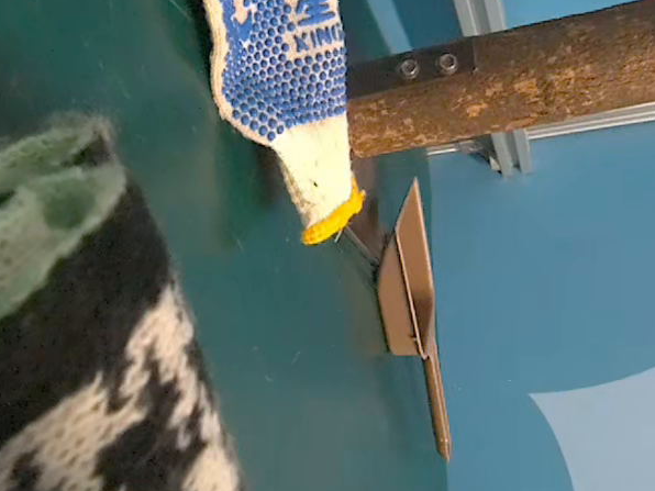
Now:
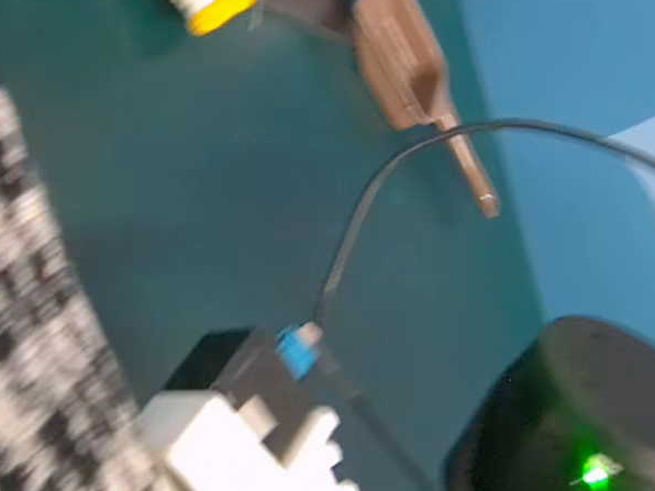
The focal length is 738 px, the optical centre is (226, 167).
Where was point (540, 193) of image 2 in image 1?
[459, 433]
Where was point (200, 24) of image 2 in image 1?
[313, 235]
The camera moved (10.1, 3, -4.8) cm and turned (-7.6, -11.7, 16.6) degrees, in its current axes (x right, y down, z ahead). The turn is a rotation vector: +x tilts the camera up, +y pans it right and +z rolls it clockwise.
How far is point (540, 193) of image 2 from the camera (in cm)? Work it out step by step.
Match in image 1: (459, 433)
Lens distortion: small, but non-square pixels can throw off triangulation
Depth ≈ 68.6 cm
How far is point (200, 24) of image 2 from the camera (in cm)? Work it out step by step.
Match in image 1: (313, 235)
Lens distortion: small, but non-square pixels can throw off triangulation
Depth ≈ 33.2 cm
